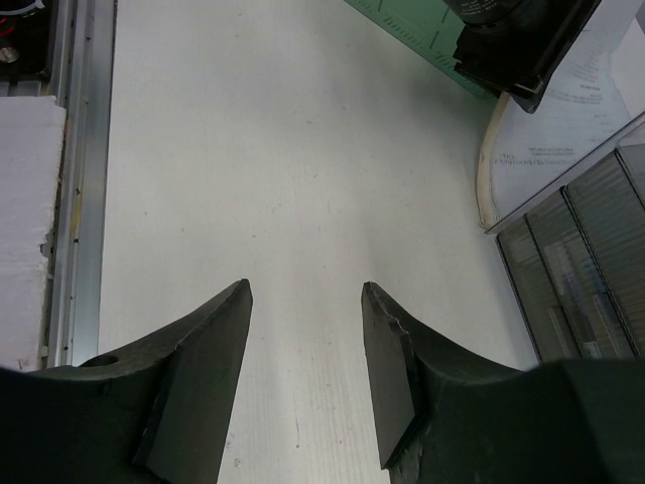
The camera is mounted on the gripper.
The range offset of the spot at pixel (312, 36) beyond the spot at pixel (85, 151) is 8 centimeters.
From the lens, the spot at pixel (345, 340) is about 35 centimeters away.
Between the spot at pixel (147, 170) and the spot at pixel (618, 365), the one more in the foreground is the spot at pixel (618, 365).
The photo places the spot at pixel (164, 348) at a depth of 8 centimeters.
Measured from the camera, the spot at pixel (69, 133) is 39 centimeters away.
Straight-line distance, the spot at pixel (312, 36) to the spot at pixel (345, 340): 36 centimeters.
